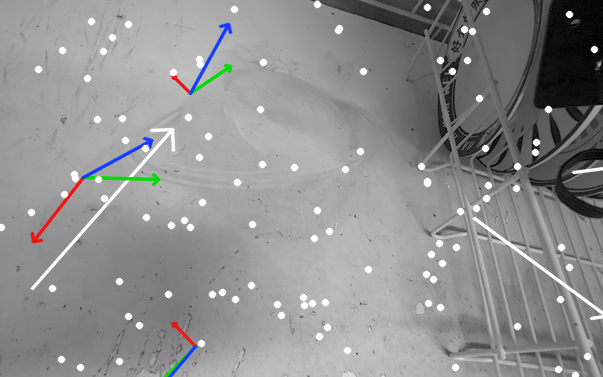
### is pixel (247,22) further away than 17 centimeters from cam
Yes.

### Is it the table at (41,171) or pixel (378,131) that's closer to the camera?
The table at (41,171).

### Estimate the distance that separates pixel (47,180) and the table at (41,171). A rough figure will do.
About 1 centimeter.

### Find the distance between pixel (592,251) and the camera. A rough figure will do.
About 42 centimeters.

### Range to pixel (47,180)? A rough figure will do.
About 21 centimeters.

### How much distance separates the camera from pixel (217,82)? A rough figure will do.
About 32 centimeters.

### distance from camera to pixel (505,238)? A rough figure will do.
About 37 centimeters.

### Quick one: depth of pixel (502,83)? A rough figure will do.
About 31 centimeters.

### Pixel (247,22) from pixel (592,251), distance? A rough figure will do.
About 52 centimeters.

